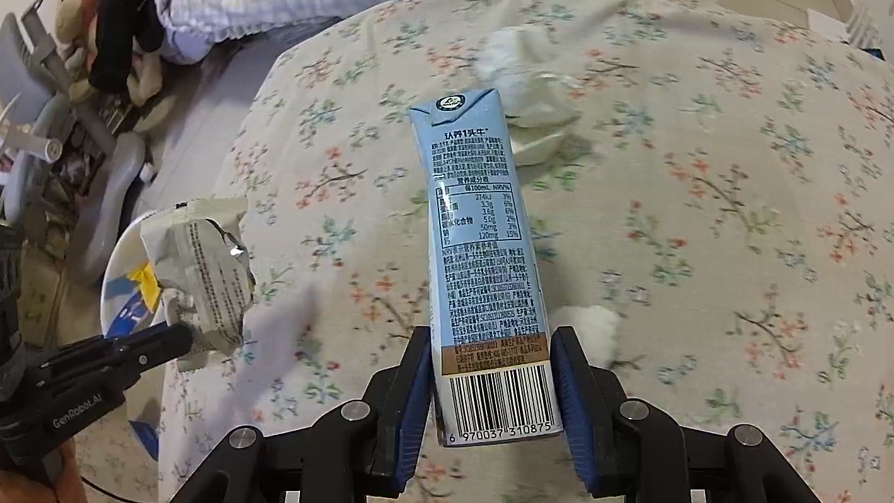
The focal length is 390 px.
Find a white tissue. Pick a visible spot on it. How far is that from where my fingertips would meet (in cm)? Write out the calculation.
Where the fingertips would meet: pixel (499, 346), depth ≈ 12.9 cm
White tissue: pixel (595, 326), depth ≈ 18.6 cm
Ahead = object depth - fingertip depth = 18.6 - 12.9 = 5.7 cm
Right of the fingertips ≈ 4.9 cm
Down from the fingertips ≈ 0.7 cm
Total distance = sqrt(ahead^2 + right^2 + down^2) = sqrt(5.7^2 + 4.9^2 + 0.7^2) = 7.5 cm
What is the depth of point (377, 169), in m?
0.26
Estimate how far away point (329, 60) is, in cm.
33.2
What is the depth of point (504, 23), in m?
0.29
